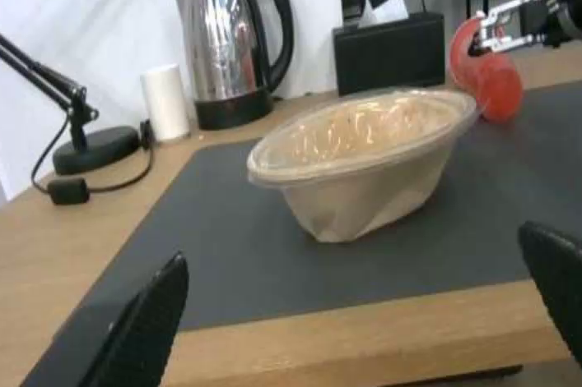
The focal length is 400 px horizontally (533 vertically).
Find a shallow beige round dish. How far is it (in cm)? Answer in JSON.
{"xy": [355, 163], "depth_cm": 27.8}
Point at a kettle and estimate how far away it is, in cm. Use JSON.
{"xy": [234, 76], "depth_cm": 71.0}
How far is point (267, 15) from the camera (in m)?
0.787
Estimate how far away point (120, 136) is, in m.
0.702
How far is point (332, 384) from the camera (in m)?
0.239
